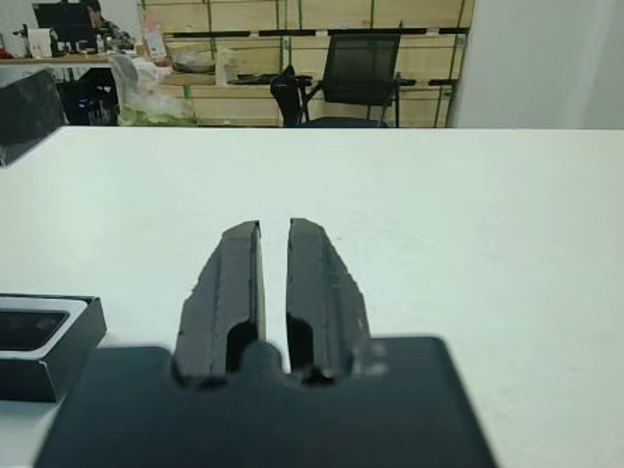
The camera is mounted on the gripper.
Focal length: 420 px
Measure how much further back point (358,116) is relative to point (16,427). Measure in cm. Number only.
246.2
Along the viewing direction, how far away is point (116,198)? Measure in cm. Number only.
38.2
Please verify whether the lens is less than 150 cm from point (378,37). Write 1 for yes and 0 for no.
0
Point (444,161) is how far from the camera? Measure in cm. Number only.
50.8
Tell me the distance from the camera to point (271,27). Measure in cm. Number only.
277.6
Estimate how far from the lens point (562,341) is. Measure in cm. Number only.
21.5
How far off is point (16,427) from point (444,161)? Measure in cm. Number only.
47.5
